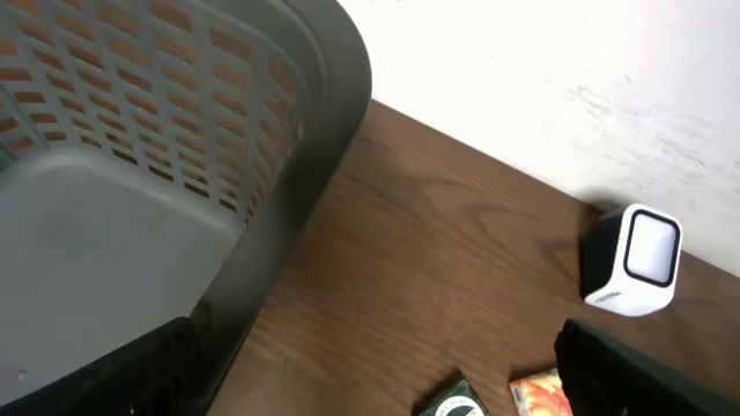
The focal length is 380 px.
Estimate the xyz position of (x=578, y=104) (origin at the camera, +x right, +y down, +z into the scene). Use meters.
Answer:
(0.236, -0.120, 0.428)

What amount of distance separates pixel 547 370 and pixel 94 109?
517mm

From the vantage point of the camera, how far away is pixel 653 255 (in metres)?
0.445

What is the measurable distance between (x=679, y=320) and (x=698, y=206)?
0.159 metres

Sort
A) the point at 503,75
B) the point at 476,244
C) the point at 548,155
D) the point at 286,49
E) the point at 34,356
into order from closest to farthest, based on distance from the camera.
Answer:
the point at 286,49 < the point at 34,356 < the point at 503,75 < the point at 476,244 < the point at 548,155

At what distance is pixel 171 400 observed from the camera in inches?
3.44

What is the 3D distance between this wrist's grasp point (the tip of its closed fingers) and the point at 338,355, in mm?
300

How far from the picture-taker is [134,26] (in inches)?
8.27

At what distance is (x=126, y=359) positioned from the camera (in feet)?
0.239

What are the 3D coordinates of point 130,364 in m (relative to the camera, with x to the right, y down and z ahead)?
(-0.048, 0.031, 0.073)

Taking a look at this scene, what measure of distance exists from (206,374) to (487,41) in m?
0.410

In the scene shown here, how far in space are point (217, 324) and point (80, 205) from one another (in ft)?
1.133

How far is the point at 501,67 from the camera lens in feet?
1.387

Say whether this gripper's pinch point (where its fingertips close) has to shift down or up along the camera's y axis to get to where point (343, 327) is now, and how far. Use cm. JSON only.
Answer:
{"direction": "down", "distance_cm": 8.8}

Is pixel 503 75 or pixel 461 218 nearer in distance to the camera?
pixel 503 75

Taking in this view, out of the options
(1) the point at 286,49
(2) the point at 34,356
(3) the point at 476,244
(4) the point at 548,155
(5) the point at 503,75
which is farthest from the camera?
(4) the point at 548,155

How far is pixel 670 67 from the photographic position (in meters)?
0.361

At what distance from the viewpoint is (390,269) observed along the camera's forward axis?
1.392 ft

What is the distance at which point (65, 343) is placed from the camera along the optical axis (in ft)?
1.027

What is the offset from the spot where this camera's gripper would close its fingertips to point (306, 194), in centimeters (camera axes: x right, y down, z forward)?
(-2.3, -3.9, 4.0)

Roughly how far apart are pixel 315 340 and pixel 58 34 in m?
0.311

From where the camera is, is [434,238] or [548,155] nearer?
[434,238]

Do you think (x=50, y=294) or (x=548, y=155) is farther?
(x=548, y=155)

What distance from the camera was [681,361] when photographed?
48.3 centimetres

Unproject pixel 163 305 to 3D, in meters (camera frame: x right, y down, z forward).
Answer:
(-0.193, 0.089, 0.344)

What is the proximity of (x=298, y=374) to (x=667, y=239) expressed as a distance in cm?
45.5

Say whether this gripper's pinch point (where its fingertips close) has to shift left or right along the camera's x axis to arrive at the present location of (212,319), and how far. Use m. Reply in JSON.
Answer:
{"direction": "left", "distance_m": 0.046}
